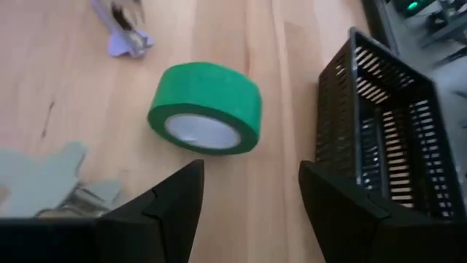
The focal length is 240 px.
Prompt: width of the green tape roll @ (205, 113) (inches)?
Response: The green tape roll @ (205, 113) is approximately 2 inches in width.

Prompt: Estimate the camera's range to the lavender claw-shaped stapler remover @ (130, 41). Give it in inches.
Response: Along the camera's viewing axis, the lavender claw-shaped stapler remover @ (130, 41) is 6 inches out.

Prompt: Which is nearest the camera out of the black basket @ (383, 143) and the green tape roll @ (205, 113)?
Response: Checking the black basket @ (383, 143) against the green tape roll @ (205, 113), the one with less depth is the green tape roll.

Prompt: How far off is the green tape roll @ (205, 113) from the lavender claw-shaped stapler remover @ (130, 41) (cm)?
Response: The estimated distance from the green tape roll @ (205, 113) to the lavender claw-shaped stapler remover @ (130, 41) is 8 centimeters.

